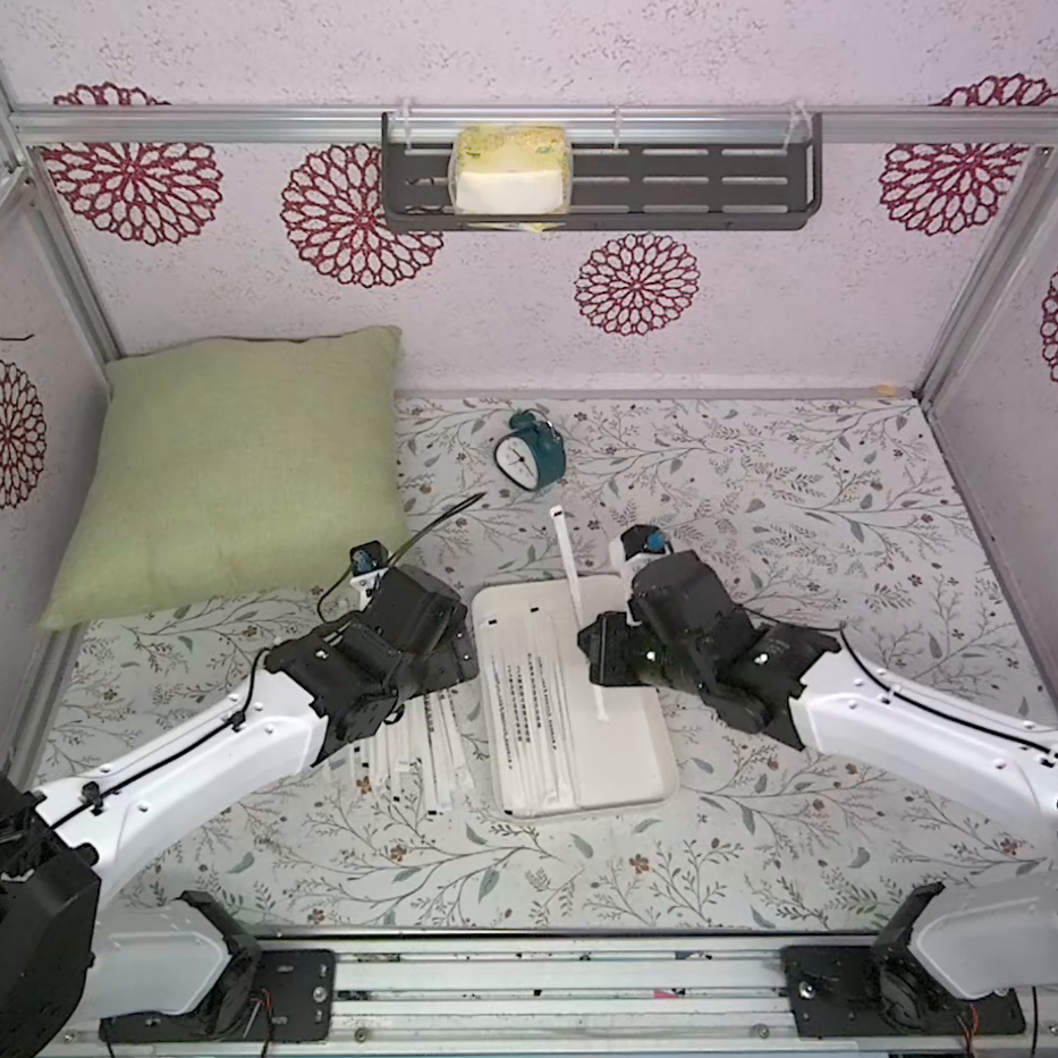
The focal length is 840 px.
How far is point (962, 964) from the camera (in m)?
0.61
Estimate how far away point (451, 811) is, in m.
0.86
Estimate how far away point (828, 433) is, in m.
1.20
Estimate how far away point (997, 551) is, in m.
1.13
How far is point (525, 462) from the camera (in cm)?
110.5
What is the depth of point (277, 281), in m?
1.13
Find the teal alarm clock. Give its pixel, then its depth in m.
(532, 454), 1.082 m
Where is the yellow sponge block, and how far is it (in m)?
(519, 176), 0.924 m
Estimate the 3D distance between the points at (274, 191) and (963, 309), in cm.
93.0
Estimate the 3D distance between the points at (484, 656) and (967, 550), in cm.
63.6
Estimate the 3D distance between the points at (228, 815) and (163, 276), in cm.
68.2
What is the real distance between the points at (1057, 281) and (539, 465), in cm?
66.3
